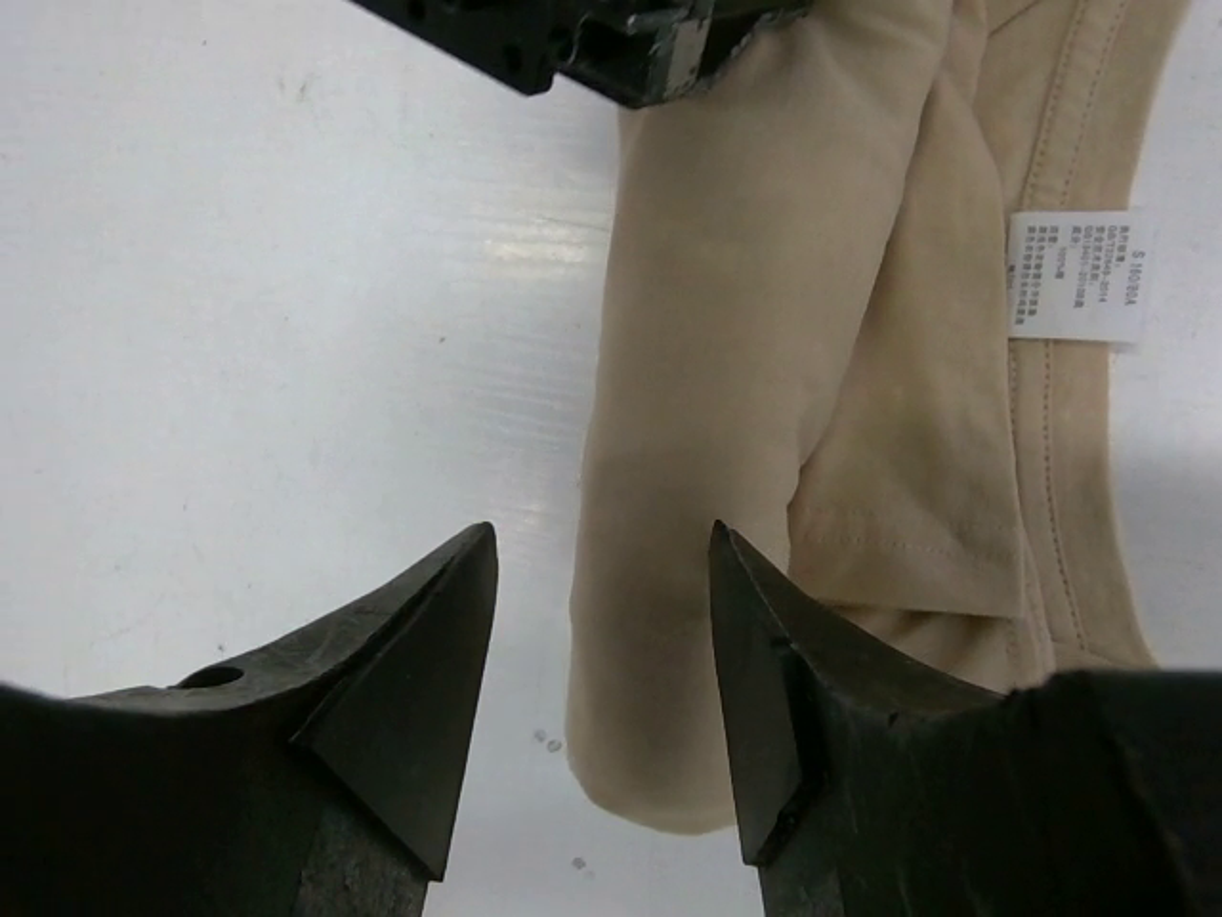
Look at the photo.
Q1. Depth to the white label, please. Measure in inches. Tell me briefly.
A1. It's roughly 7.4 inches from the lens.

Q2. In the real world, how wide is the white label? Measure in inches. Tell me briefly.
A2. I'd say 1.2 inches.

